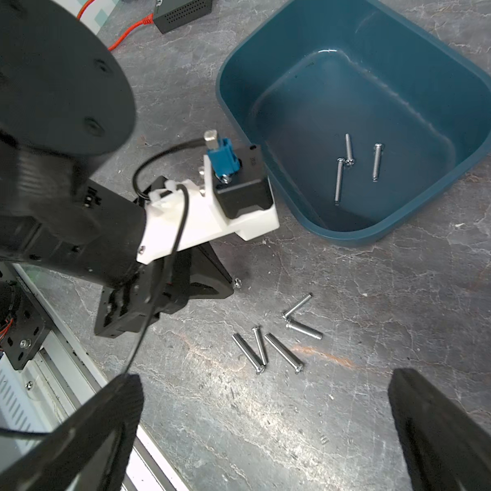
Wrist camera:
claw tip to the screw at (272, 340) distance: 168 mm
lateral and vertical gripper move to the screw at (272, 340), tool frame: right by 5 mm / down by 108 mm
